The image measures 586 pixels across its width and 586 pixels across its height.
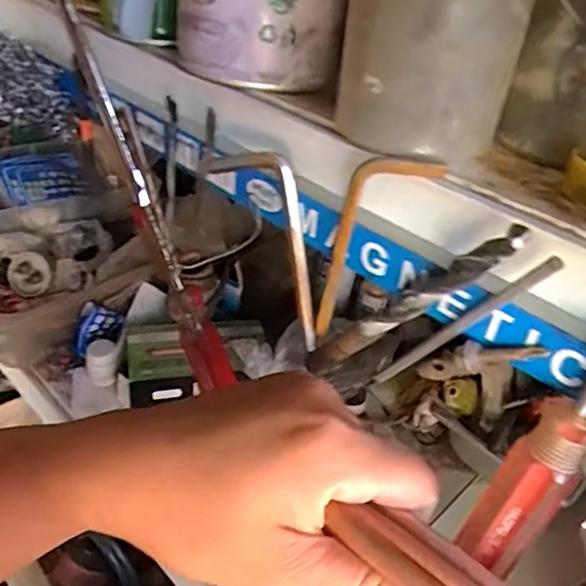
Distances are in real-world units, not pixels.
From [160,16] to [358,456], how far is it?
252 millimetres

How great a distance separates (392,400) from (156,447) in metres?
0.52

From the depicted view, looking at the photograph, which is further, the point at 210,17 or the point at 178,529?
the point at 210,17

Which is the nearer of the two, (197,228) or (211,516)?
(211,516)

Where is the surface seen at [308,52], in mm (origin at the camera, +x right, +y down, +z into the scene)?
(7, -109, 262)

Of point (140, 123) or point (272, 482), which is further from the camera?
point (140, 123)

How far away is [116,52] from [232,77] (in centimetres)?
9.7

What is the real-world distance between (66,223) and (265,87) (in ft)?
1.81

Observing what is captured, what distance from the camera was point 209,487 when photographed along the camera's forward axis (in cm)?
19.8

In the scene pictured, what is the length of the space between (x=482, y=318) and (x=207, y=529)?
0.379 feet

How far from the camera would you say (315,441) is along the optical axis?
7.65 inches

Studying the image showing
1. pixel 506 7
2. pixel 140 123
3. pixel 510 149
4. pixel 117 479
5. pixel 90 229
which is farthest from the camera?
pixel 90 229

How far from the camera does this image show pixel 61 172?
72.9 centimetres

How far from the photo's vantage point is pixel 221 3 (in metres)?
0.25

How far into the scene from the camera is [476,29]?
187 mm

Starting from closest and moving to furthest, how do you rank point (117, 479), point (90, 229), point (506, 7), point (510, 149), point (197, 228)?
point (506, 7) → point (117, 479) → point (510, 149) → point (197, 228) → point (90, 229)

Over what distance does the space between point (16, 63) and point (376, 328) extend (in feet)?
0.86

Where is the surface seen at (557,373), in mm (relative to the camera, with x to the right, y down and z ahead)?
(83, 25, 181)

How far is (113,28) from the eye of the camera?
310 millimetres

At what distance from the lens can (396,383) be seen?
69.7 centimetres

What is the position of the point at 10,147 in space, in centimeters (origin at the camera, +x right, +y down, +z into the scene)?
(-36.4, -18.8, 74.6)

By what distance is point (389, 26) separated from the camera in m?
0.19

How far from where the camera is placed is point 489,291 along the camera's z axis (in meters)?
0.18
